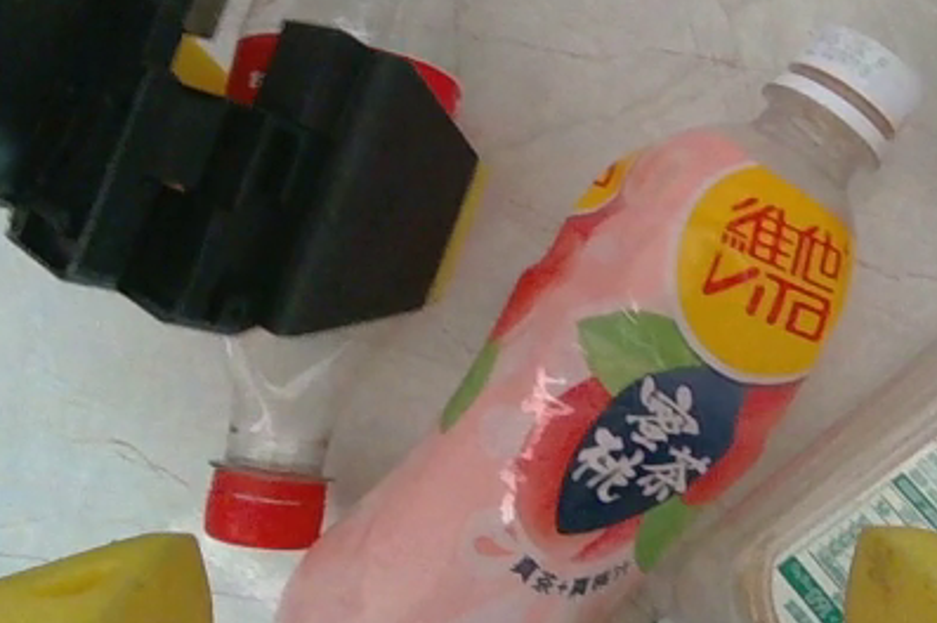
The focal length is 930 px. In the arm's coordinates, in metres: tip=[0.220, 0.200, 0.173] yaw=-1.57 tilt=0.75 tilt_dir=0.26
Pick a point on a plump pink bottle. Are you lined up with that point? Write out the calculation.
Plump pink bottle: at (640, 442)
Where the gripper would land, going straight down: (648, 522)
Error right in the picture: about 0.000 m
Error up in the picture: about 0.017 m
Picture right, in the arm's axes = (cos(yaw), sin(yaw)) = (cos(-1.57), sin(-1.57)) = (0.001, -1.000)
Picture up, in the arm's axes = (-sin(yaw), cos(yaw)) = (1.000, 0.001)
Move = error right * picture right + error up * picture up = 0.000 * (0.001, -1.000) + 0.017 * (1.000, 0.001) = (0.017, 0.000) m
New position = tip + move = (0.220, 0.200) + (0.017, 0.000) = (0.237, 0.200) m
Distance to move = sqrt(0.017^2 + 0.000^2) = 0.017 m
Lined up (within 0.02 m)? 0.017 < 0.02, so yes
